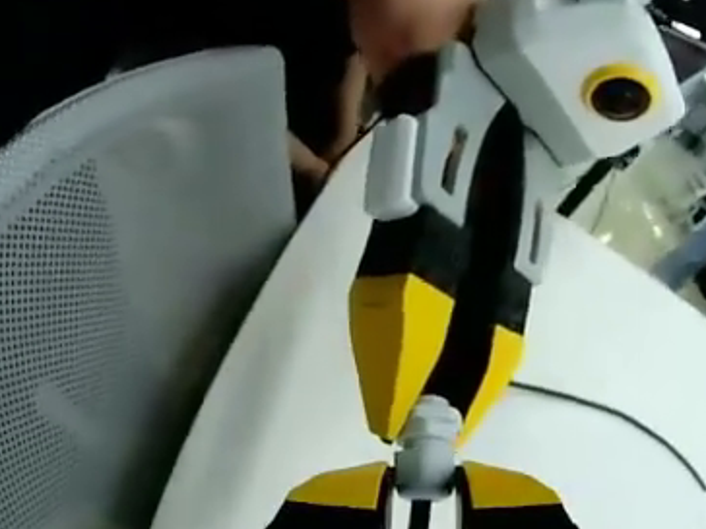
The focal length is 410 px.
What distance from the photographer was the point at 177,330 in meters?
0.28

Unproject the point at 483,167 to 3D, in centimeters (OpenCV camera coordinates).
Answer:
(5.0, -3.8, 15.0)

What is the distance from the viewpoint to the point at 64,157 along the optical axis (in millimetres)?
173

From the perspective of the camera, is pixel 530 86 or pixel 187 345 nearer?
pixel 530 86

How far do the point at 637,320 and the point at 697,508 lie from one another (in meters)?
0.30

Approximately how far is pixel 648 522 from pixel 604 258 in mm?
422

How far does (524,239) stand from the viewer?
144 mm

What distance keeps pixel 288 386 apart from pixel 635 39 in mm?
281

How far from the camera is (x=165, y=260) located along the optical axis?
0.26 m

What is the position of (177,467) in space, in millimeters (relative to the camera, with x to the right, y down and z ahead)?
(-113, 124, 217)

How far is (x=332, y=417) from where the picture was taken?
0.28 m

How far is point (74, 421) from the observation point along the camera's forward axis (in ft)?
0.63

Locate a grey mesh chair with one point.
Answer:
[22, 367]

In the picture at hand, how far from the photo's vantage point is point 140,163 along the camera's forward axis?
22.4cm

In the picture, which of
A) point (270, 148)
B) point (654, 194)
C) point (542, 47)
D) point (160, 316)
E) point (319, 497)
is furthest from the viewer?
point (654, 194)

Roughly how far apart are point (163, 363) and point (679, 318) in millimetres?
789

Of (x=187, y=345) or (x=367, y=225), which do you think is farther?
(x=367, y=225)

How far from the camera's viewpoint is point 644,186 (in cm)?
355.6
